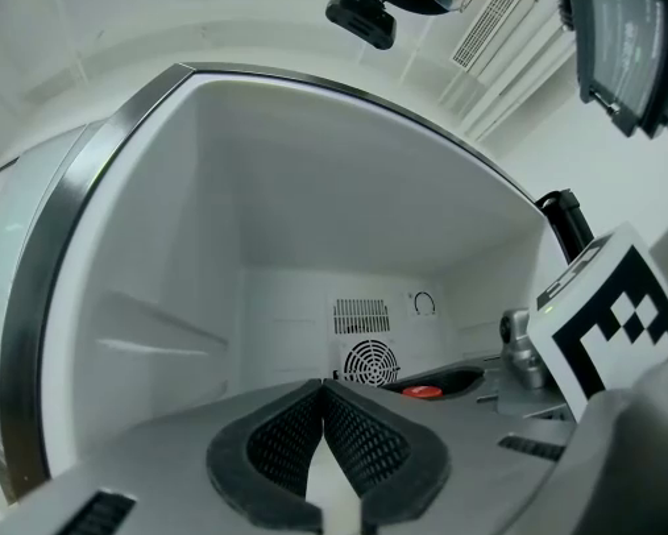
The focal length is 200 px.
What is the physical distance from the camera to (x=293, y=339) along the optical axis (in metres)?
0.233

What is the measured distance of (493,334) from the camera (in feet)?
0.837

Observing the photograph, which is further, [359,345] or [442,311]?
[442,311]

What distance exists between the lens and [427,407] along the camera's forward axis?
0.072 m

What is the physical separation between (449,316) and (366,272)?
18.4 cm

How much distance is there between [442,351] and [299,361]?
0.238 meters

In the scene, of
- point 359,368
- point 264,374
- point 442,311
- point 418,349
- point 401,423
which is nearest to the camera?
point 401,423

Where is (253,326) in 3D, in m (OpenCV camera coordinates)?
(-0.098, 0.072, 0.224)

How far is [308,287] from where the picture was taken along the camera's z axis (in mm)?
264

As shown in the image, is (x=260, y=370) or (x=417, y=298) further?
(x=417, y=298)

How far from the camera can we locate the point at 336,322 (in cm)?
25.9

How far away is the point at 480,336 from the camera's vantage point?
27.5 centimetres

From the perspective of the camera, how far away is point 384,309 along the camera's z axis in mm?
290

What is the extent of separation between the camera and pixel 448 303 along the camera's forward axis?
13.28 inches

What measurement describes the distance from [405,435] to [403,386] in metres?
0.106

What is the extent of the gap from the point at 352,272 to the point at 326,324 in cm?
8.7

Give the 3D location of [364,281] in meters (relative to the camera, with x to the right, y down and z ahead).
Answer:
(0.046, 0.021, 0.296)

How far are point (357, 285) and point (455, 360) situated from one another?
0.726 feet

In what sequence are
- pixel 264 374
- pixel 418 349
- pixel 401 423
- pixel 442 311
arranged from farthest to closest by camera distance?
pixel 442 311 > pixel 418 349 > pixel 264 374 > pixel 401 423

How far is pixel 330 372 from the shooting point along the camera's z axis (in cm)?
23.1

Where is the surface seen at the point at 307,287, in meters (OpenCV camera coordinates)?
(-0.035, 0.027, 0.263)

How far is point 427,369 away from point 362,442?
26.1cm

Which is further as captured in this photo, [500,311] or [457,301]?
[457,301]
